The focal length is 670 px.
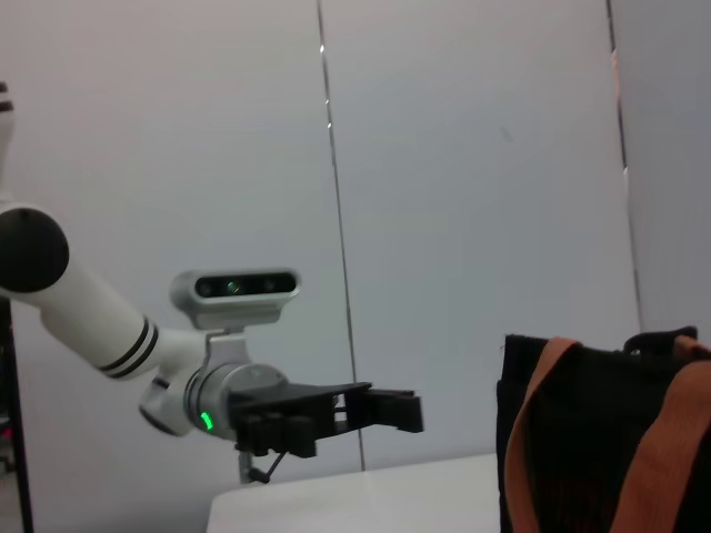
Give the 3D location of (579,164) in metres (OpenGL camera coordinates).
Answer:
(0.281, 0.134, -0.879)

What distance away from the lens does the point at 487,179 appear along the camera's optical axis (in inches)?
33.85

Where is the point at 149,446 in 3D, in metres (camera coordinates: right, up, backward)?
(-0.248, -0.208, -0.788)

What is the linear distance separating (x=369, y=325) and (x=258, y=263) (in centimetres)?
15.7

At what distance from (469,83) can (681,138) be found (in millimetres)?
258

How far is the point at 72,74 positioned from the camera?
772 mm

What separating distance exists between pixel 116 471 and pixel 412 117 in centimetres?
55.0

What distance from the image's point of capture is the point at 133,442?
0.784 m

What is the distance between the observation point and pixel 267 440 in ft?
1.446

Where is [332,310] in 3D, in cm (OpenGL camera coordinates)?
(-3.7, -5.2, -82.7)

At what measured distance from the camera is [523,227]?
86.9 centimetres

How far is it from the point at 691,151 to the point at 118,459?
0.746m

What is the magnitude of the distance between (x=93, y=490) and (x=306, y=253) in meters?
0.364

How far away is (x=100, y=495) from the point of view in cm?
77.8

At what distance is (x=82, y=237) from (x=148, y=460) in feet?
0.882

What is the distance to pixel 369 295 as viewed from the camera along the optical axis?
83.4 centimetres

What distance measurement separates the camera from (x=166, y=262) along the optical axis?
0.792 metres

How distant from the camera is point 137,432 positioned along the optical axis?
0.785 m
